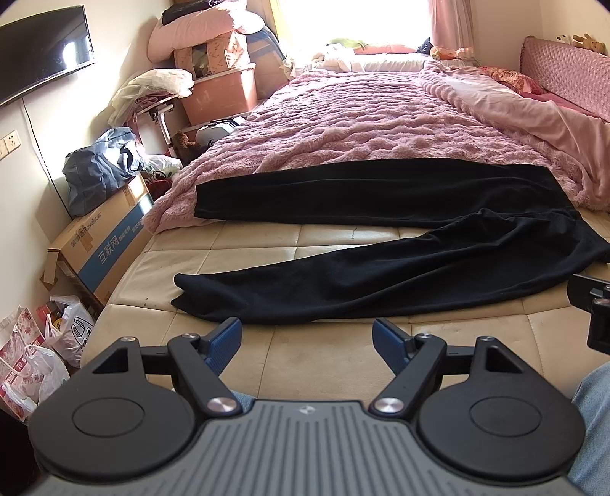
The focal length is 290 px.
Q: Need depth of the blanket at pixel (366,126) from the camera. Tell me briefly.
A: Somewhere near 833 mm.
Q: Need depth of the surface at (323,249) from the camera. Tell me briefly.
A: Somewhere near 558 mm.
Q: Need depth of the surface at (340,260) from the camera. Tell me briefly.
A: Somewhere near 517 mm.
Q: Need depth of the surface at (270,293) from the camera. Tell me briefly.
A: Somewhere near 485 mm.
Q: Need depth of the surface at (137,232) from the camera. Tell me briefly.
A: Somewhere near 1298 mm.
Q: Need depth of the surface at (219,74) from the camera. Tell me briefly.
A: Somewhere near 1605 mm.
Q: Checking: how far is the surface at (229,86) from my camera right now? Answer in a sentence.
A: I'd say 1708 mm.
